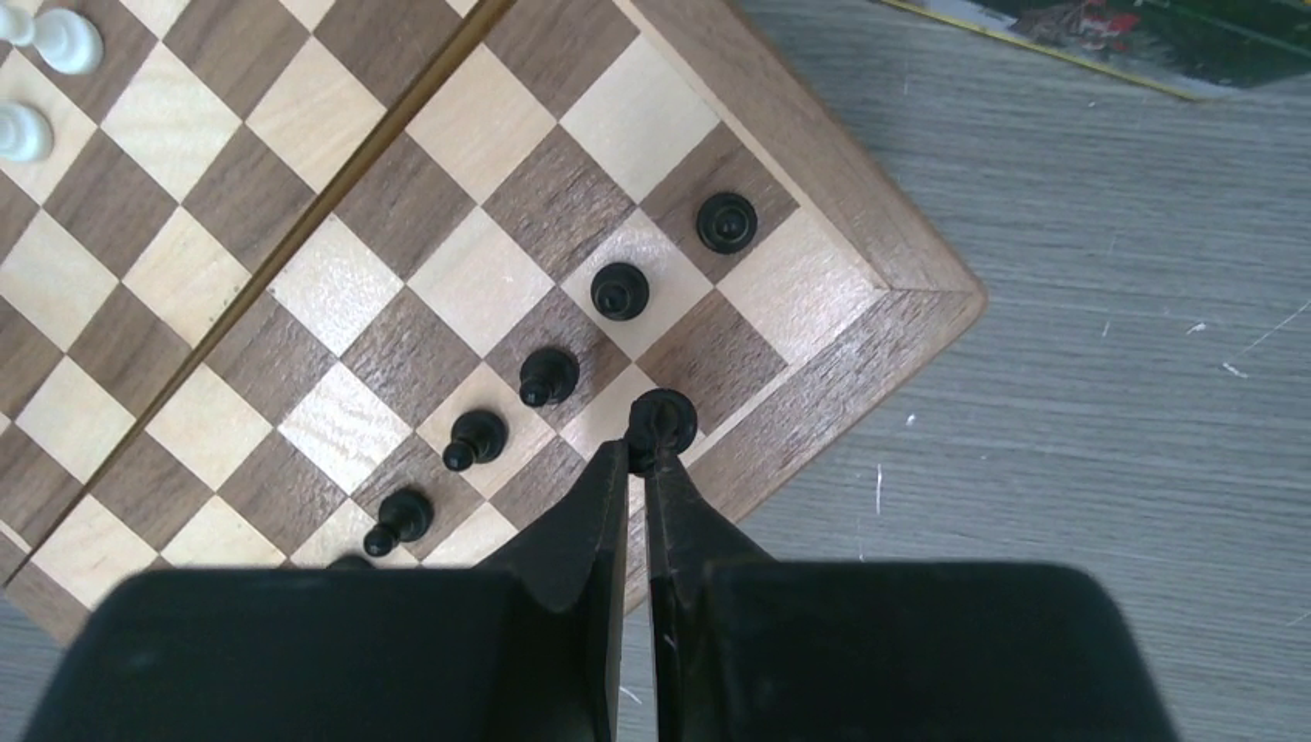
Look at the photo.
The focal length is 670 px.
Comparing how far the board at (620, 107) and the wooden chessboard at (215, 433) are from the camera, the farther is the wooden chessboard.
